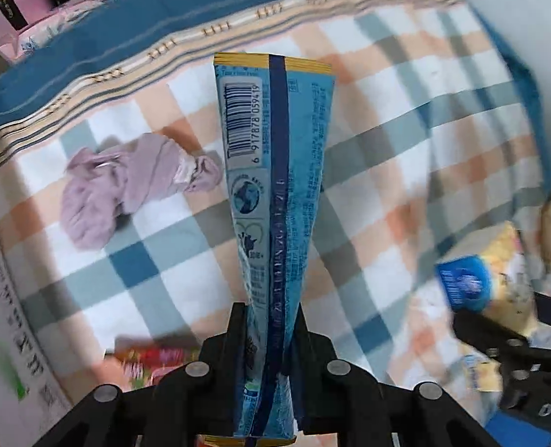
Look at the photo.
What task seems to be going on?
The gripper seems to be picking up scattered items from a checked cloth.
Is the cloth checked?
Yes, it is checked.
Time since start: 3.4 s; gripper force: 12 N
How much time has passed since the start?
3.4 s have passed since the start.
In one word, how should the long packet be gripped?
Gently
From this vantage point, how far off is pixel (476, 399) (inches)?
9.9
